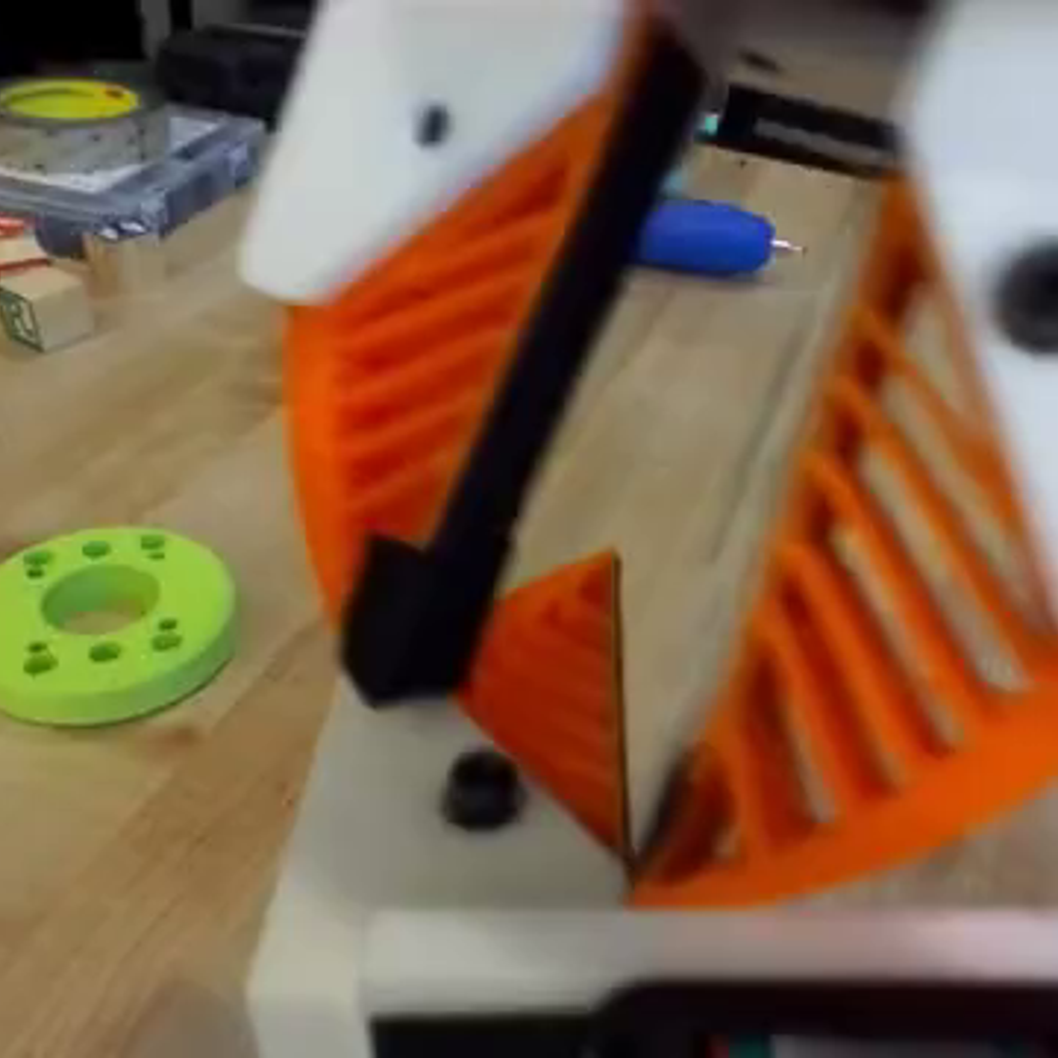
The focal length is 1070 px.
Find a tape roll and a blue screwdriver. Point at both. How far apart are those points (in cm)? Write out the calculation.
Tape roll: pixel (66, 119), depth ≈ 63.2 cm
Blue screwdriver: pixel (703, 239), depth ≈ 68.4 cm
Offset in the image plane ≈ 38.5 cm
Depth offset = 68.4 - 63.2 = 5.2 cm
Straight-line distance = √(offset in the image plane² + depth offset²) = √(38.5² + 5.2²) = 38.8 cm
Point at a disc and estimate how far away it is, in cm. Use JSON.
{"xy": [98, 621], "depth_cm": 38.6}
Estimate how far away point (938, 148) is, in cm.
10.6
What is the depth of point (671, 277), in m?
0.703
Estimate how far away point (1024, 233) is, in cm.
10.2
